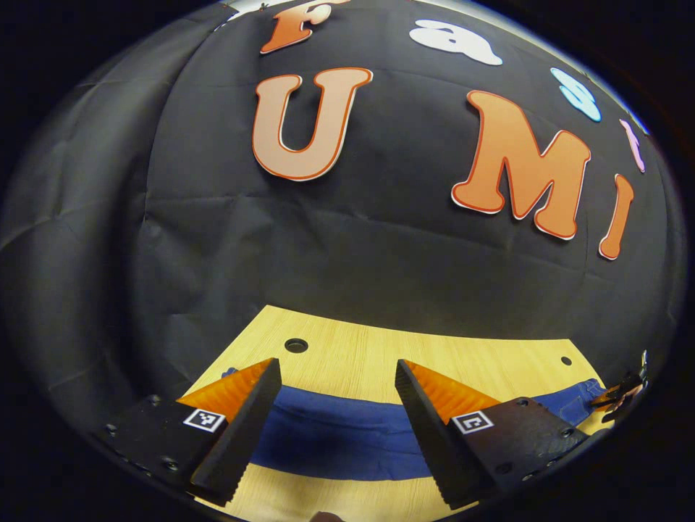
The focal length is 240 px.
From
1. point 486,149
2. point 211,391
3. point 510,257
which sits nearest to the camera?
point 211,391

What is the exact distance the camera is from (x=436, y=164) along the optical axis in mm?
391

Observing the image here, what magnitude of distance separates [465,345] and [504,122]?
0.658 meters

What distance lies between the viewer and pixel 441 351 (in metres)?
0.549

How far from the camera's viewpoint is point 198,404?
0.074 m

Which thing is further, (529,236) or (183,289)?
(183,289)

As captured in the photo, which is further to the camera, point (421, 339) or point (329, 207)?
point (421, 339)

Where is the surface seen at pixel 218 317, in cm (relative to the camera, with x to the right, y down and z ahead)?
(-39.5, 19.4, 61.5)

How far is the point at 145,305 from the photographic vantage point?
0.475 metres

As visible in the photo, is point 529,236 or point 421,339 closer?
point 529,236

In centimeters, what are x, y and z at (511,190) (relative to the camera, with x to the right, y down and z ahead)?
(34.6, -17.1, 37.8)

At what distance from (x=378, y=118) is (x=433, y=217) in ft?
0.825

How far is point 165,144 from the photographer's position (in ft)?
1.266

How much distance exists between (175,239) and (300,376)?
0.515 metres

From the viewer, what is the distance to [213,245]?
1.776ft

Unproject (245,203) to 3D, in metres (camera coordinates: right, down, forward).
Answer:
(-0.236, -0.154, 0.488)

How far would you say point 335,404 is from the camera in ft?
1.115

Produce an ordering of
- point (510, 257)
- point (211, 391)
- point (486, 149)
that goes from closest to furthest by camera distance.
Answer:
point (211, 391) → point (486, 149) → point (510, 257)

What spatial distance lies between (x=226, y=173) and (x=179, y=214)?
0.190 meters

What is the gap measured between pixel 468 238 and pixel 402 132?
0.935ft

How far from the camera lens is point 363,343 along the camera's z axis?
0.550 meters

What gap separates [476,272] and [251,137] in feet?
2.032

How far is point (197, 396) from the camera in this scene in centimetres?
8.0
